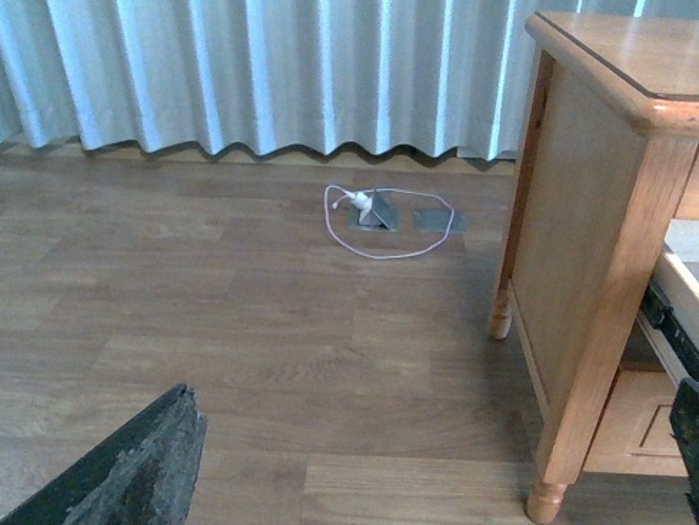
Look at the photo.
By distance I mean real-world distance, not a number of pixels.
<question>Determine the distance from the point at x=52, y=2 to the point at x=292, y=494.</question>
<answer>1328 millimetres</answer>
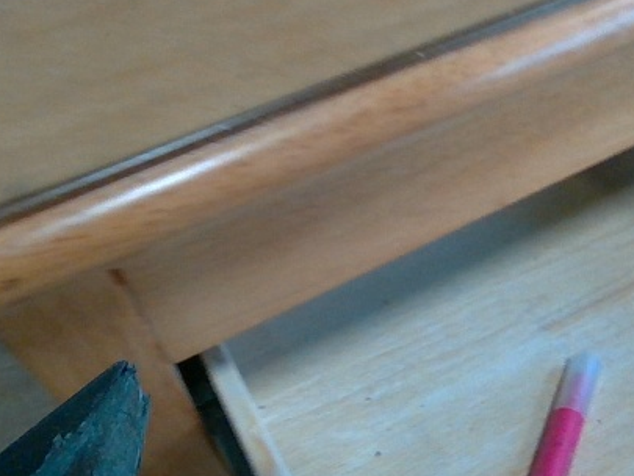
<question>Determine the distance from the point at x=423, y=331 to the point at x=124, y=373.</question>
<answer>282 millimetres</answer>
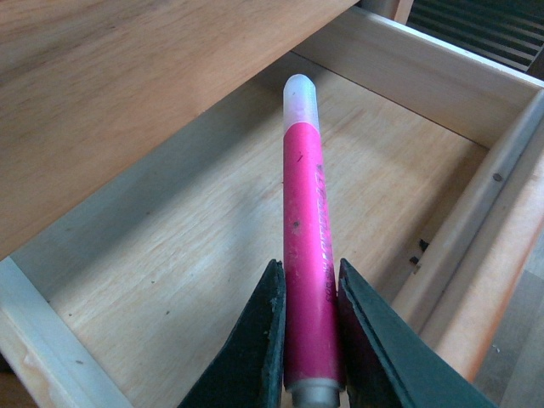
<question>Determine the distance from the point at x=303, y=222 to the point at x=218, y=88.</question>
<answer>100 millimetres</answer>
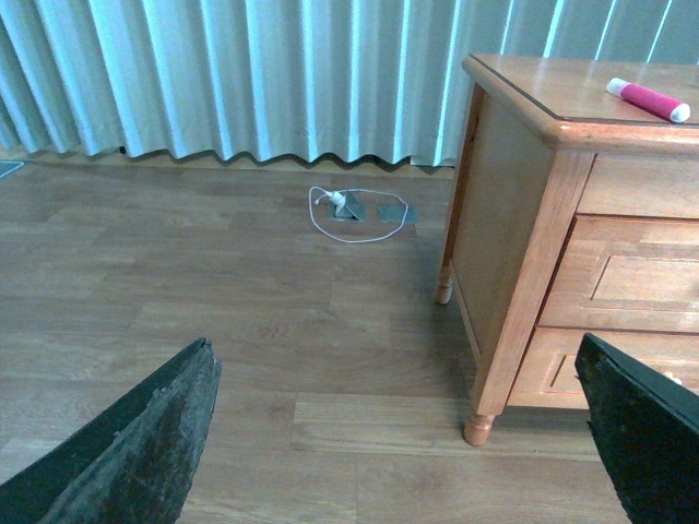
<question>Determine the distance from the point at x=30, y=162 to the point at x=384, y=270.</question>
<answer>1442 millimetres</answer>
